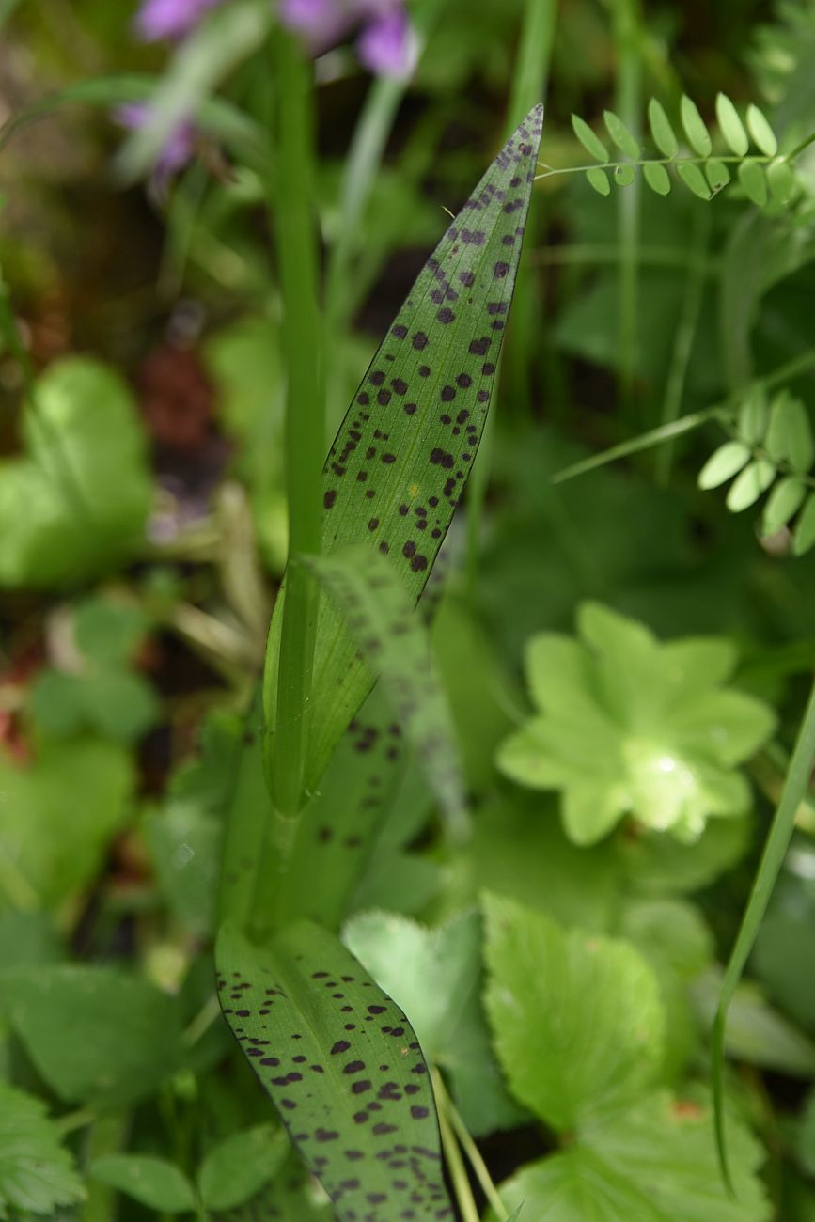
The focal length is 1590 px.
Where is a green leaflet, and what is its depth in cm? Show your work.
Location: (415, 424)
Edge pixels: (308, 786), (538, 106)
Size in the image = √((538 − 308)² + (786 − 106)²) = 718 px
Real size ≈ 11.1 cm
Depth = focal length × real size ÷ size in the image = 1590 × 11.1 ÷ 718 = 24.6 cm
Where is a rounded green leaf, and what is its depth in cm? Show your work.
Location: (147, 1182)
Edge pixels: (94, 1162), (195, 1200)
Size in the image = √((195 − 94)² + (1200 − 1162)²) = 108 px
Real size ≈ 1.8 cm
Depth = focal length × real size ÷ size in the image = 1590 × 1.8 ÷ 108 = 26.5 cm
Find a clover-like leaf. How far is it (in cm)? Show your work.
Location: (634, 728)
Edge pixels: (534, 701), (752, 753)
Size in the image = √((752 − 534)² + (753 − 701)²) = 224 px
Real size ≈ 4.6 cm
Depth = focal length × real size ÷ size in the image = 1590 × 4.6 ÷ 224 = 32.7 cm
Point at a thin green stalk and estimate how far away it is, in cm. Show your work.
Location: (301, 420)
Edge pixels: (294, 41), (294, 811)
Size in the image = 811 − 41 = 770 px
Real size ≈ 11.0 cm
Depth = focal length × real size ÷ size in the image = 1590 × 11.0 ÷ 770 = 22.7 cm
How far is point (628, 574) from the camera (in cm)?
40.0
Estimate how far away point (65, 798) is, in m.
0.39
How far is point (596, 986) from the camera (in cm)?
29.3
